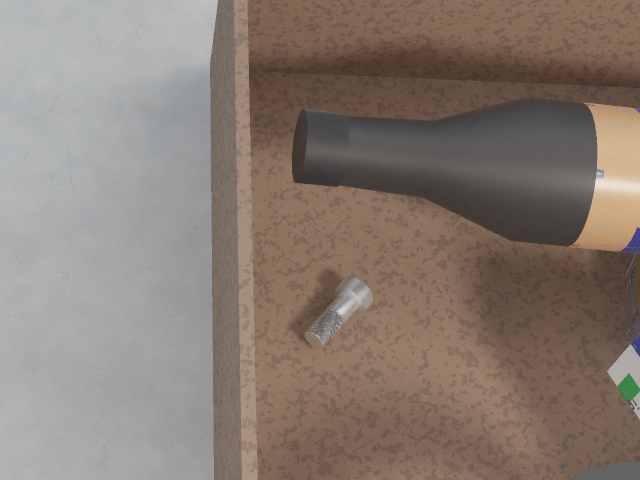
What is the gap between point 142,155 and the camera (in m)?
0.97

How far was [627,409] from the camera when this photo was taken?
3.027 feet

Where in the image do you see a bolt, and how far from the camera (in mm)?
(340, 310), 918 mm

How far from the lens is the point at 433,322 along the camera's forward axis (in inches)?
36.79

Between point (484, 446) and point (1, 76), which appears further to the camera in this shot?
point (1, 76)

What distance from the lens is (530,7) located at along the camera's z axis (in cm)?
96.2

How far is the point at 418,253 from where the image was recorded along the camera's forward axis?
3.124 ft

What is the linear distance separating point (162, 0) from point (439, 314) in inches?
8.07

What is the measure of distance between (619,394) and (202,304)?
0.595ft

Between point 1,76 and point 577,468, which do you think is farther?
point 1,76

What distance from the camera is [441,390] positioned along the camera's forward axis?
917 millimetres

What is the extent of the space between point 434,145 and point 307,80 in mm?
135

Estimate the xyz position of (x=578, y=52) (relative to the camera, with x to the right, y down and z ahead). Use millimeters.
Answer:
(117, -85, 991)

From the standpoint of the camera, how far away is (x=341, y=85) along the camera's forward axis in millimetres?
996

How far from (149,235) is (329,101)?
0.359 ft

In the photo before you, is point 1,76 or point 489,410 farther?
point 1,76

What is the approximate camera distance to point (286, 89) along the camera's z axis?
0.99 metres

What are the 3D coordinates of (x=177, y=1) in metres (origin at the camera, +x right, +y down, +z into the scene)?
(-0.066, -0.111, 1.015)
